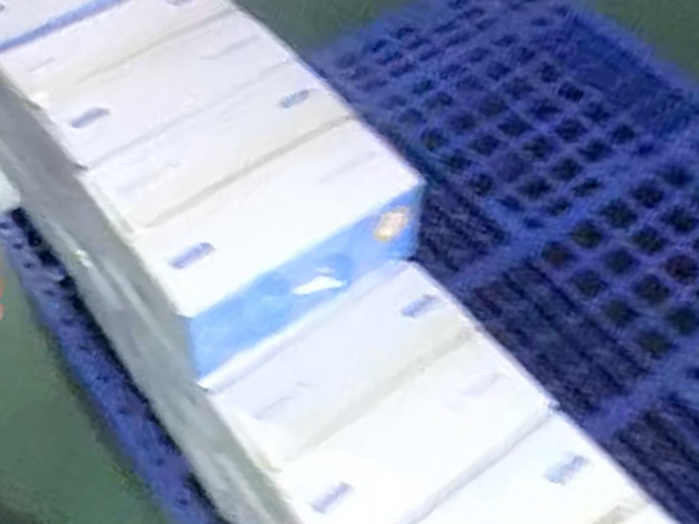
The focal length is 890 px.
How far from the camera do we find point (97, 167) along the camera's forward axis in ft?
2.58

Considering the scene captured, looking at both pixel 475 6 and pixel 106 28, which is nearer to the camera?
pixel 106 28

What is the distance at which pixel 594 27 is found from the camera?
1595 millimetres

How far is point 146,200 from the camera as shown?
77.4 cm

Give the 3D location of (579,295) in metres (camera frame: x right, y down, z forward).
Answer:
(0.326, 0.048, 1.315)

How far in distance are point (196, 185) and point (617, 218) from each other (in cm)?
80.4

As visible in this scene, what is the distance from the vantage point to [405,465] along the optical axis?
77.5 cm

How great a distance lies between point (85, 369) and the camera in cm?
120.2

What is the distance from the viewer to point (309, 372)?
0.82m

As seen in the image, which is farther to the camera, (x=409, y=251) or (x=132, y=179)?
(x=409, y=251)

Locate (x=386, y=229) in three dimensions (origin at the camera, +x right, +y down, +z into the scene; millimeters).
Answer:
(32, -30, 814)

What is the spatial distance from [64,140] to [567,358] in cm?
74.4

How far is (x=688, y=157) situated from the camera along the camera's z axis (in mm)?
1446

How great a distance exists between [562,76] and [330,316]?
2.827ft

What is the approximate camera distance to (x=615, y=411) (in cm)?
119.0

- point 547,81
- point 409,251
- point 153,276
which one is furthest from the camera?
point 547,81

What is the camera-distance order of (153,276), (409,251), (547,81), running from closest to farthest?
(153,276) → (409,251) → (547,81)

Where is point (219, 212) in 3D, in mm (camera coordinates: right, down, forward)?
(-111, -42, 756)

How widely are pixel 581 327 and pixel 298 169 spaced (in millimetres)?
639

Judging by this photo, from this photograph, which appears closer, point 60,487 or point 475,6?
point 60,487

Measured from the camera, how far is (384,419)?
0.80 metres

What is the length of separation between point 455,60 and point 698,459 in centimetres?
75.2

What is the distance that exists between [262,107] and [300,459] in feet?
1.06
